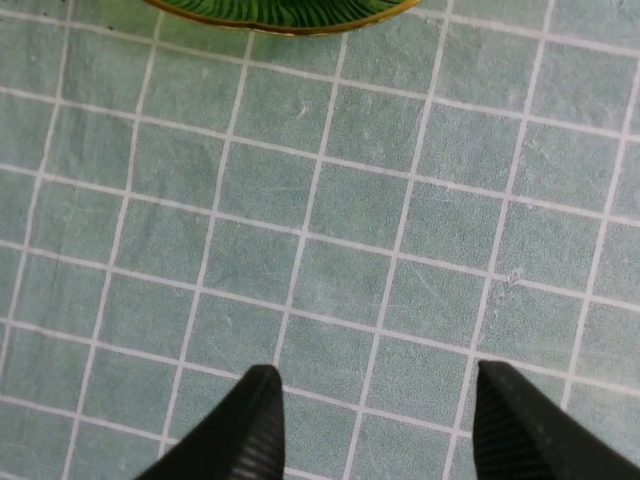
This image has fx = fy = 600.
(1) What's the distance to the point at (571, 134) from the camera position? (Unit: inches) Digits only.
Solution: 11.7
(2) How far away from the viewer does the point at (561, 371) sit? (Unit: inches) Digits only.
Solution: 11.6
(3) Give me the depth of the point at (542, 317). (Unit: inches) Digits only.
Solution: 11.7
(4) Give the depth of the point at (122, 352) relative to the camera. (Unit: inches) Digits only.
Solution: 13.0
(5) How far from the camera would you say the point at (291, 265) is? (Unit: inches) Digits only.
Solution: 12.5
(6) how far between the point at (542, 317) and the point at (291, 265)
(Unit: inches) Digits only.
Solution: 5.1
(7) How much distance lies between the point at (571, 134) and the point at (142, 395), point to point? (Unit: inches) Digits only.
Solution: 10.2
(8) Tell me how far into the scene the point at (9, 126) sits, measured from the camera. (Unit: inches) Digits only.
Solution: 13.4
